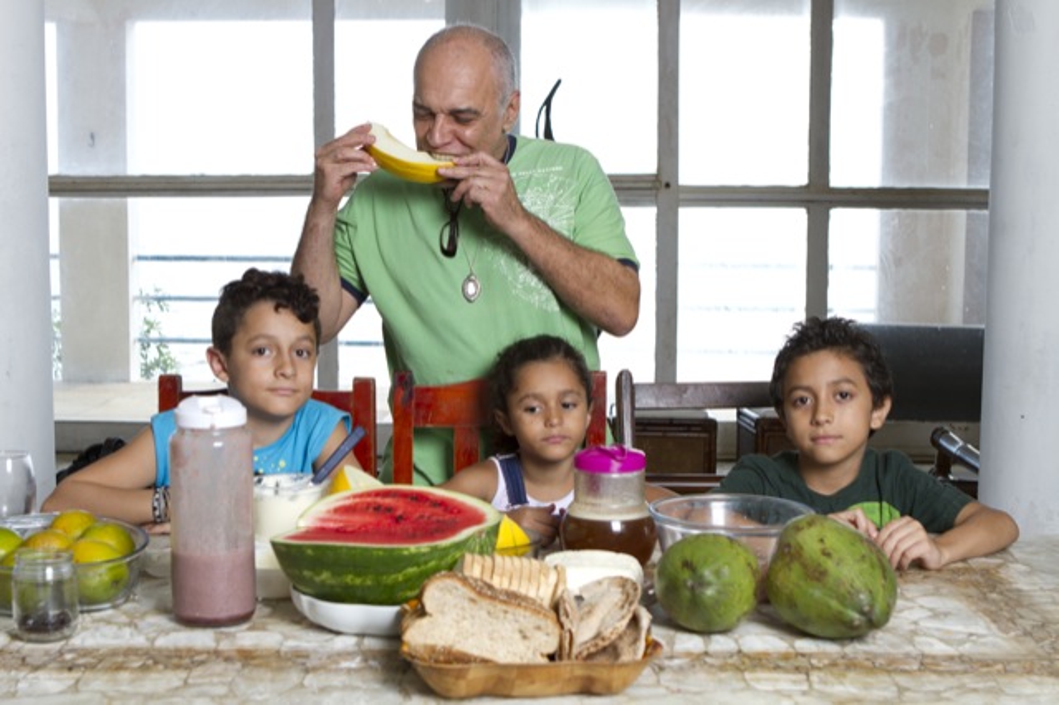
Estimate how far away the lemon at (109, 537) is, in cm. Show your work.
Edge pixels: (84, 530), (135, 549)
Physical size ~ 7.0 cm
Size in the image = sqrt((135 - 84)**2 + (549 - 530)**2) = 54 px
Focal length ~ 1260 px
Distance = focal length * physical size / size in the image = 1260 * 7.0 / 54 = 163.3 cm
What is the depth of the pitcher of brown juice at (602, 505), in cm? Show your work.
Edge pixels: (607, 446), (607, 551)
Physical size ~ 13.6 cm
Size in the image = 551 - 446 = 105 px
Distance = focal length * physical size / size in the image = 1260 * 13.6 / 105 = 163.2 cm
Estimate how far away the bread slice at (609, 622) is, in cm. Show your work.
Edge pixels: (603, 578), (603, 649)
Physical size ~ 7.6 cm
Size in the image = 649 - 578 = 71 px
Distance = focal length * physical size / size in the image = 1260 * 7.6 / 71 = 134.9 cm
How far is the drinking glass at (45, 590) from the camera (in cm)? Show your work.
Edge pixels: (45, 551), (45, 642)
Physical size ~ 10.6 cm
Size in the image = 642 - 551 = 91 px
Distance = focal length * physical size / size in the image = 1260 * 10.6 / 91 = 146.8 cm
